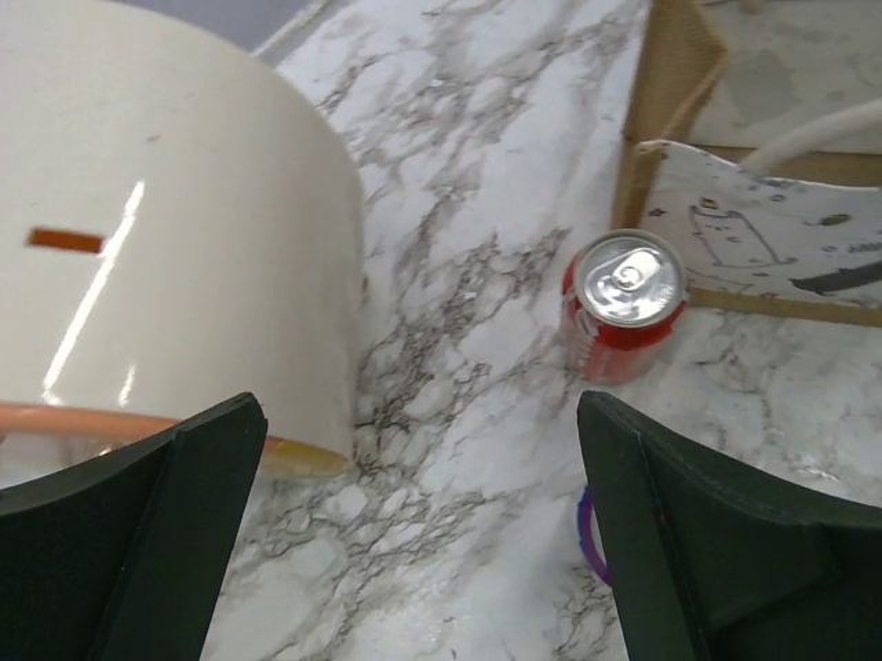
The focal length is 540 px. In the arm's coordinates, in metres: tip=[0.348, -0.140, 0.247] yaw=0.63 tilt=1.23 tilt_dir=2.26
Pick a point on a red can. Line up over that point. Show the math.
Red can: pixel (626, 296)
Where the gripper would land: (499, 482)
Offset right in the picture: about 0.078 m
Offset up in the picture: about 0.077 m
Picture right, in the arm's axes = (cos(yaw), sin(yaw)) = (cos(0.63), sin(0.63)) = (0.808, 0.589)
Picture up, in the arm's axes = (-sin(yaw), cos(yaw)) = (-0.589, 0.808)
Move = offset right * picture right + offset up * picture up = 0.078 * (0.808, 0.589) + 0.077 * (-0.589, 0.808) = (0.018, 0.108) m
New position = tip + move = (0.348, -0.140) + (0.018, 0.108) = (0.366, -0.032) m
Distance to move = sqrt(0.018^2 + 0.108^2) = 0.109 m
Lined up before the move (within 0.02 m)? 0.109 >= 0.02, so no
